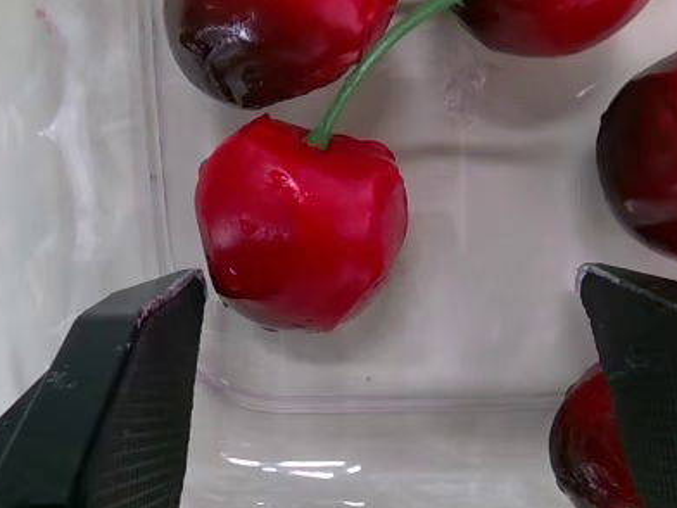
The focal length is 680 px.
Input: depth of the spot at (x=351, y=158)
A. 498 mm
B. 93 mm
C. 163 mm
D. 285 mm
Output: B.
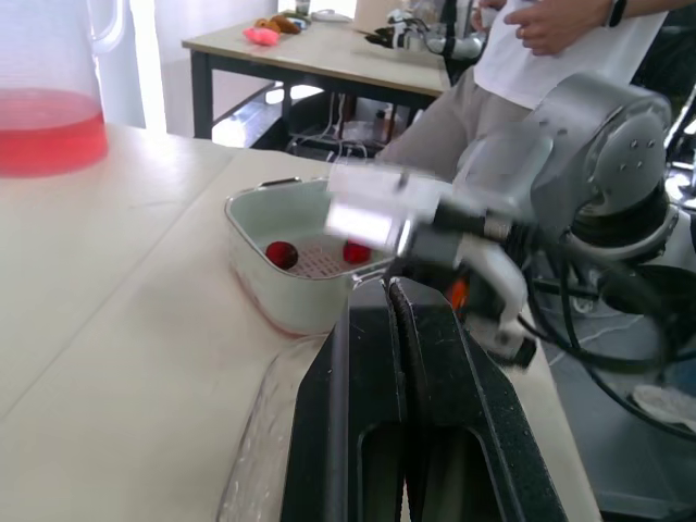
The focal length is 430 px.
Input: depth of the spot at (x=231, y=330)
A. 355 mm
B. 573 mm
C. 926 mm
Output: A.
